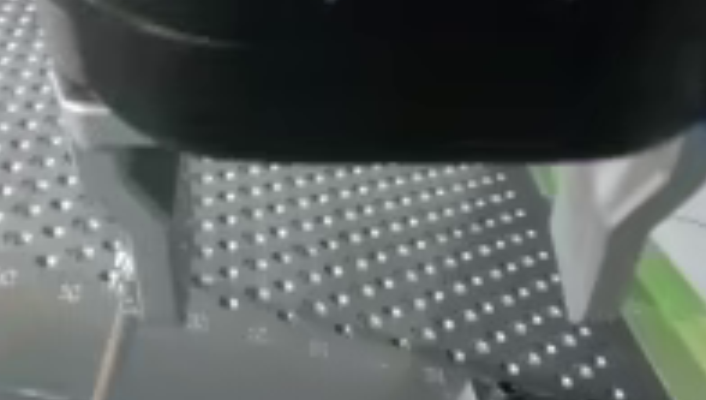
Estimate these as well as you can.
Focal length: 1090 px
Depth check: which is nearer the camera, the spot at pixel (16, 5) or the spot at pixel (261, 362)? spot at pixel (261, 362)
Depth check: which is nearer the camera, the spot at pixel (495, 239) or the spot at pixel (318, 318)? spot at pixel (318, 318)
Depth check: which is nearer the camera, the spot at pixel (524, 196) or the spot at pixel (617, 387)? spot at pixel (617, 387)
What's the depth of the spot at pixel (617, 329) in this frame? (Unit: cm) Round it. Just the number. 43
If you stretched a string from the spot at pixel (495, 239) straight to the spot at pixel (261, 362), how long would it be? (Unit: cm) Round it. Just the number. 17
